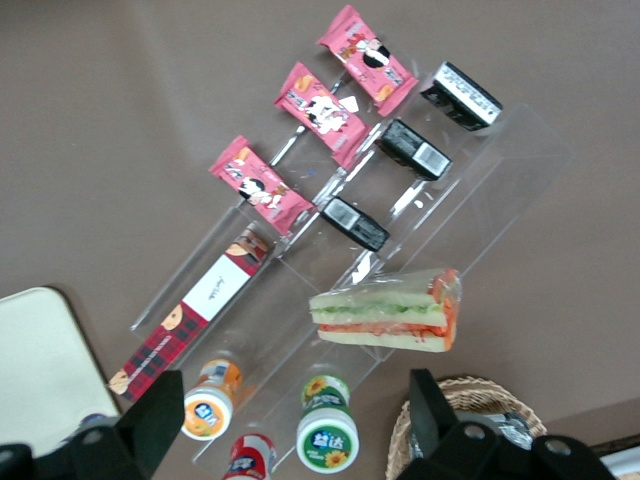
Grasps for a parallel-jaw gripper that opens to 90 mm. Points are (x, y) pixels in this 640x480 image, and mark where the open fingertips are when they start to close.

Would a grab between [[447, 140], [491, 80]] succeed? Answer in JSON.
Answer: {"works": true}

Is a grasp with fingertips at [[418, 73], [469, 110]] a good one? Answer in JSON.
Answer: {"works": false, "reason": "finger_hits_object"}

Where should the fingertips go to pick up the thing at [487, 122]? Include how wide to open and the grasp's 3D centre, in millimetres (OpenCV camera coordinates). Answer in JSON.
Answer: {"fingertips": [[420, 78], [483, 133]], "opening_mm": 88, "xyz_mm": [134, -141, 402]}

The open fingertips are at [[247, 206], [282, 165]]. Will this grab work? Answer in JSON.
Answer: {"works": true}

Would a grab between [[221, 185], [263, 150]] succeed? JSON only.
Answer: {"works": true}

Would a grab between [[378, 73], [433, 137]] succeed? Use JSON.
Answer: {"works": false, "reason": "finger_hits_object"}

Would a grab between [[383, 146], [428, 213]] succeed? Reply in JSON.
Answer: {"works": false, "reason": "finger_hits_object"}

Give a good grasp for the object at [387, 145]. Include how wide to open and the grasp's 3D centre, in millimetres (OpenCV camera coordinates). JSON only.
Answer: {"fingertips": [[394, 173], [424, 132]], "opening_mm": 53, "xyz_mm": [90, -93, 410]}

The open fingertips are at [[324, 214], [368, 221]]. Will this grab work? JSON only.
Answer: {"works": false, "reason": "too_narrow"}

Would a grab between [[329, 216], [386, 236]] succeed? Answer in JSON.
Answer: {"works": false, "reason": "finger_hits_object"}

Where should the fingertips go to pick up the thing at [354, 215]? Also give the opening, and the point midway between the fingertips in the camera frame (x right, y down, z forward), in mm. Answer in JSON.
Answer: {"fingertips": [[338, 239], [365, 201]], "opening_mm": 52, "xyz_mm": [30, -22, 421]}

